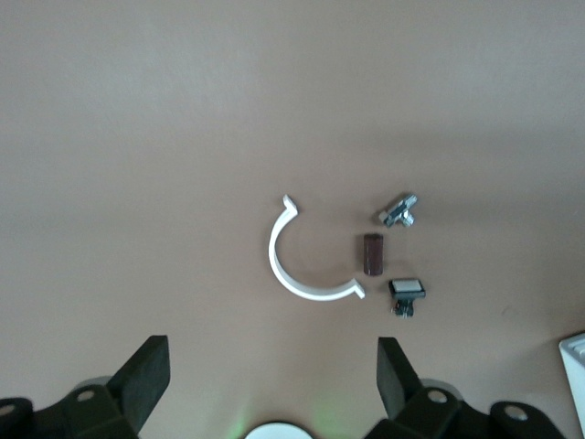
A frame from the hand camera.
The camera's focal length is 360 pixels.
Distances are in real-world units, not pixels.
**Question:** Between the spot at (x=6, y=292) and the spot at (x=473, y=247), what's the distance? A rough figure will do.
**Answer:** 77cm.

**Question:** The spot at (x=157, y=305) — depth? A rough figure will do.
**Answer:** 60cm.

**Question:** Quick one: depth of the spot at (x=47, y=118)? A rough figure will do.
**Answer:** 50cm.

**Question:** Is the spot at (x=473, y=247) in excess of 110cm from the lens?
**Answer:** No.

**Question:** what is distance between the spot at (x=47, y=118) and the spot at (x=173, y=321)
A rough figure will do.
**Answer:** 37cm.

